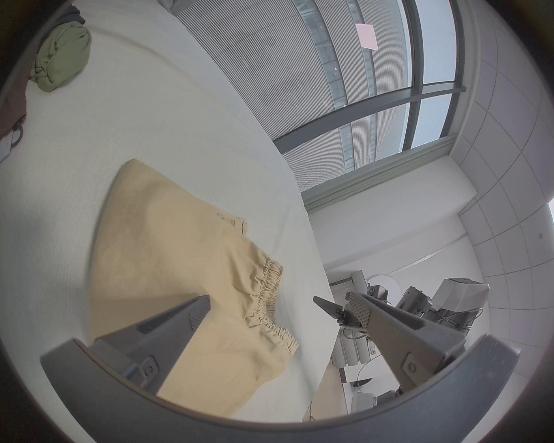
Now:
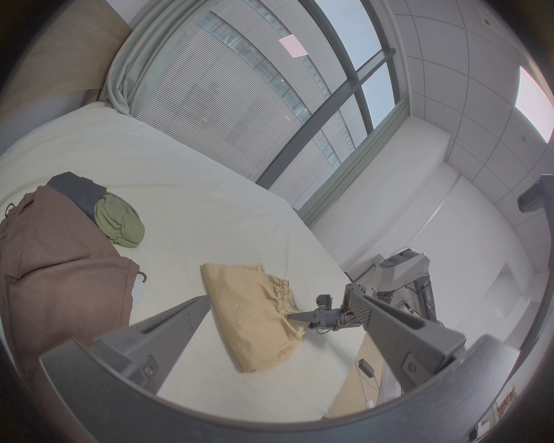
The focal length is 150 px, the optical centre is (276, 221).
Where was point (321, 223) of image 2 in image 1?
[317, 216]
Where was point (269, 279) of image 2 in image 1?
[249, 250]
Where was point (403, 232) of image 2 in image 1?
[390, 261]
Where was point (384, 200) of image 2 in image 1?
[389, 222]
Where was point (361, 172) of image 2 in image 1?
[378, 184]
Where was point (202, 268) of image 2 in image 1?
[124, 166]
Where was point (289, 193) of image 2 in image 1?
[299, 170]
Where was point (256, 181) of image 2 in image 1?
[272, 141]
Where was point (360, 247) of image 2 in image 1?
[346, 256]
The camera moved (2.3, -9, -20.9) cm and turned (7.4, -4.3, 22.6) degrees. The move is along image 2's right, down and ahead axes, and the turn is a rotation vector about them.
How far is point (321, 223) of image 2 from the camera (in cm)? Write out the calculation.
In image 1: (317, 216)
Lens distortion: small
Without the rotation = (317, 216) rotated by (-7.4, 4.3, -22.6) degrees = (328, 217)
Shift in x = 328 - 321 = 7 px, too small to triangulate
Depth ~ 229.1 cm
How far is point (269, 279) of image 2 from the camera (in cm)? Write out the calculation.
In image 1: (249, 250)
Lens distortion: small
Without the rotation = (249, 250) rotated by (-7.4, 4.3, -22.6) degrees = (277, 276)
Shift in x = 277 - 269 = 8 px, too small to triangulate
Depth ~ 41.6 cm
